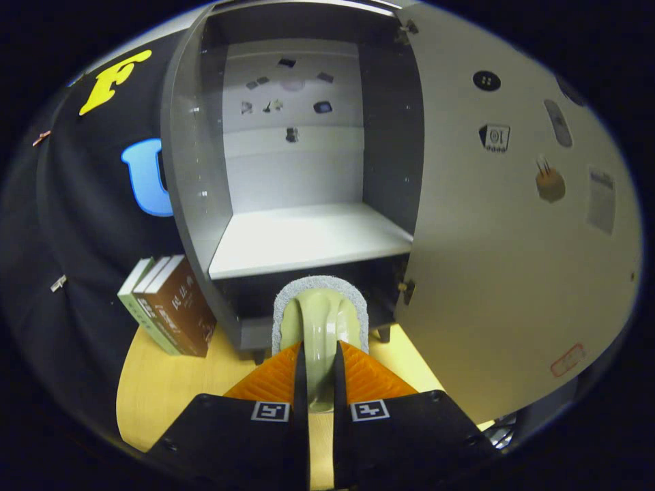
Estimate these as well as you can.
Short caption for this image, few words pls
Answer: Gripper facing an open grey cabinet
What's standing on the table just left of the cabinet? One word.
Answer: Books
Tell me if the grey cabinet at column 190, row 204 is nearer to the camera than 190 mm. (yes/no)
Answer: No
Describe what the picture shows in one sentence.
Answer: A fisheye view of a gripper with orange fingers at a pale green object with a grey rim, in front of an open grey cabinet on a yellowish table, with books to the left and letters on a dark cloth behind.
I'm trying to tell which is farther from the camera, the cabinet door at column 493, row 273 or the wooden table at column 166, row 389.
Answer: The wooden table sits farther back.
